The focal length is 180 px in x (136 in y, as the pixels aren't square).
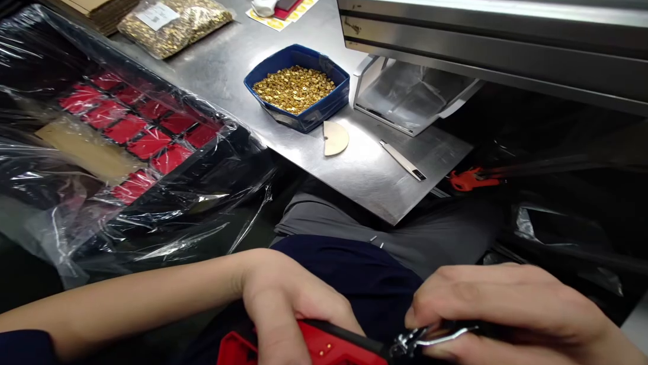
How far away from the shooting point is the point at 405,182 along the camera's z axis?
14.79 inches

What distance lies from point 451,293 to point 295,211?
36.0 centimetres

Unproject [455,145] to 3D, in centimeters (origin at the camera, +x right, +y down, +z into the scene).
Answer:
(29.1, -10.9, 37.8)

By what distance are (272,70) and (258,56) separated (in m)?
0.132

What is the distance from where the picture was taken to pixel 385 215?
0.370 meters

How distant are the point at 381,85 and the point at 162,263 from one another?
0.646 metres

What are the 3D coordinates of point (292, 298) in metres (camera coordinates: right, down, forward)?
(-0.021, 0.106, 0.135)

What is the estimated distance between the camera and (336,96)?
33.9 centimetres

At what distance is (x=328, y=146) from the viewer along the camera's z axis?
38.3 centimetres

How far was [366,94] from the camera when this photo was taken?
37.4cm

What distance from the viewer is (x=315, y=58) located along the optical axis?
34.1cm

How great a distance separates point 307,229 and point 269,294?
0.268 metres

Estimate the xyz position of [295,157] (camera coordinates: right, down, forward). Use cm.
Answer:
(-6.1, -7.3, 40.4)

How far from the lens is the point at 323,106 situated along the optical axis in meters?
0.344

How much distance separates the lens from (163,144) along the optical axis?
468mm

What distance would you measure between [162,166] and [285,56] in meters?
0.418

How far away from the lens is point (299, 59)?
1.194 feet

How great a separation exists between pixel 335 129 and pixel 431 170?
9.30 inches
